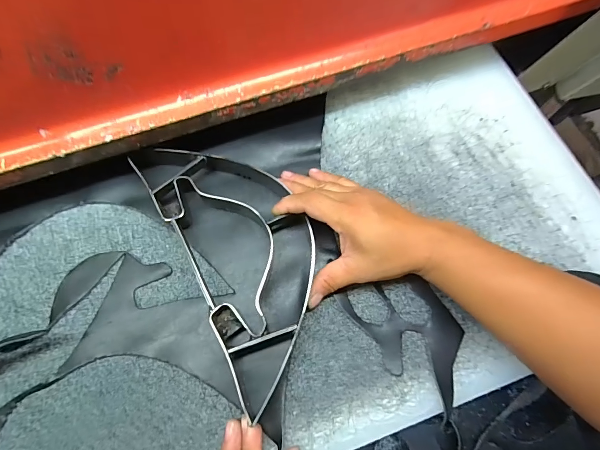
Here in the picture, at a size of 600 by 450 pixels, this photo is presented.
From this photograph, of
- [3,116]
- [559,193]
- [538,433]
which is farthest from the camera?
[559,193]

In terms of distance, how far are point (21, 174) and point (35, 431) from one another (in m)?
0.22

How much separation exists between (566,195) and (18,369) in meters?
0.56

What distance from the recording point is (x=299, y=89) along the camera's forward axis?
0.34 metres

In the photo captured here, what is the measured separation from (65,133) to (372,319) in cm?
33.0

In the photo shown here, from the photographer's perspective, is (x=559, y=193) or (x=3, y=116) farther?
(x=559, y=193)

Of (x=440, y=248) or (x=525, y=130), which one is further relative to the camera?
(x=525, y=130)

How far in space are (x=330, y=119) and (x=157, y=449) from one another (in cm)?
35.8

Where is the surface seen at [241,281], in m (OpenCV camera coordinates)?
(-0.057, 0.054, 0.346)

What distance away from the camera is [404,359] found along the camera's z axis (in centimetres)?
32.9

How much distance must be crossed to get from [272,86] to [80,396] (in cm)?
32.7

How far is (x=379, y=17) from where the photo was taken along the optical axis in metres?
0.33

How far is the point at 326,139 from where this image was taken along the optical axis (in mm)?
397

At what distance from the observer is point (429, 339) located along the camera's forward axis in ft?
1.09

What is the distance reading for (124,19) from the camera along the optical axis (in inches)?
9.62

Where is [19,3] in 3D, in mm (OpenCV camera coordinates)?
(-174, -138, 210)

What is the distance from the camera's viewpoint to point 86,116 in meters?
0.31

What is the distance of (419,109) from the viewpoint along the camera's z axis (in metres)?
0.41

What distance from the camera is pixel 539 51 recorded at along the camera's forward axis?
430 millimetres

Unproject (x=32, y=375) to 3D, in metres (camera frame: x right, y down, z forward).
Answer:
(-0.236, 0.131, 0.314)

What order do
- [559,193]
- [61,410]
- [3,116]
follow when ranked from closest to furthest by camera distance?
1. [3,116]
2. [61,410]
3. [559,193]

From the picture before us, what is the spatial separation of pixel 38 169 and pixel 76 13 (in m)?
0.15
